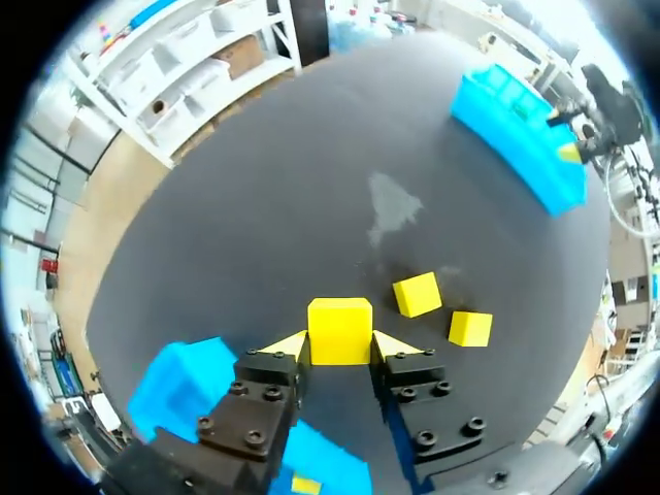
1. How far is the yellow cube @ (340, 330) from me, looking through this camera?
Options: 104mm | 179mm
104mm
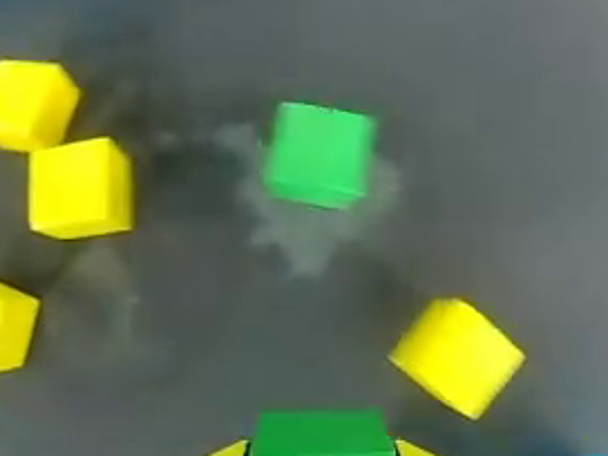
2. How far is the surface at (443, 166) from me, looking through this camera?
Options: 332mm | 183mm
183mm
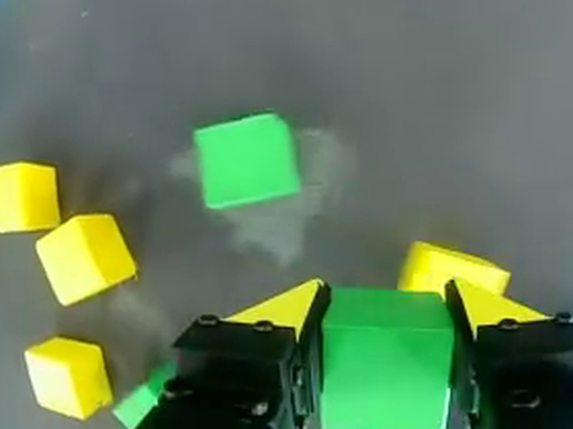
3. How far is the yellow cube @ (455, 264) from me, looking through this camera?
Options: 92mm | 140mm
140mm
